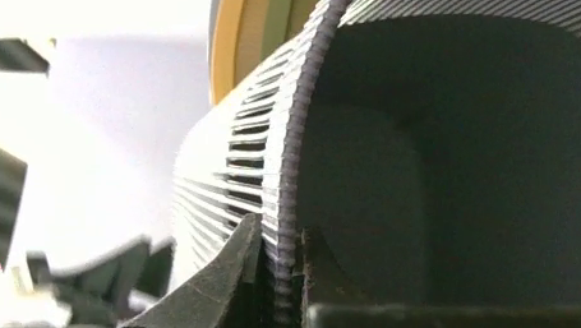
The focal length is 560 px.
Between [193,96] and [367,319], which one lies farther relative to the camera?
[193,96]

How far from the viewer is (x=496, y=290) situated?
0.246 metres

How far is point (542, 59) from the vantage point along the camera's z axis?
220 mm

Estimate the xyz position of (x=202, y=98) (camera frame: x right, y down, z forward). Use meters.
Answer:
(-0.163, -0.121, 1.036)

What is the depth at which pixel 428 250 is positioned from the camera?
0.860ft

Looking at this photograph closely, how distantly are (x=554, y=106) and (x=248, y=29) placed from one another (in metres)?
0.303

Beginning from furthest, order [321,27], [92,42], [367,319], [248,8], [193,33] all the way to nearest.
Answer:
[92,42], [193,33], [248,8], [321,27], [367,319]

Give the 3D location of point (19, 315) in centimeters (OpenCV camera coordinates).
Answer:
(-30.8, 17.3, 63.8)

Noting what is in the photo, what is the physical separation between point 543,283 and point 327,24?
0.174m

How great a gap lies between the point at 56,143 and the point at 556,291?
3.294 ft

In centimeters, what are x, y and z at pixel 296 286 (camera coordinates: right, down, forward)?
(0.1, 2.1, 9.4)

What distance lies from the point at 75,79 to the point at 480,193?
0.979 m

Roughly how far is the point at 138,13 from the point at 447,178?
803mm

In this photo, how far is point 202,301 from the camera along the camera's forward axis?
8.7 cm

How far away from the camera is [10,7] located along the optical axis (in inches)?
37.40

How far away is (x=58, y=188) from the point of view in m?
1.049

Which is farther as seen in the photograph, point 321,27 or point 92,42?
point 92,42

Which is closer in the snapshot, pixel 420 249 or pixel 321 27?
pixel 321 27

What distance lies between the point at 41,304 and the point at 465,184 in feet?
1.723

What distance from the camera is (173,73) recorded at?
3.446 ft

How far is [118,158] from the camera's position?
104.1cm

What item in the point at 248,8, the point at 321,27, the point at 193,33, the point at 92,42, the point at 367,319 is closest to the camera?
the point at 367,319

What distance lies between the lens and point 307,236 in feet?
0.403
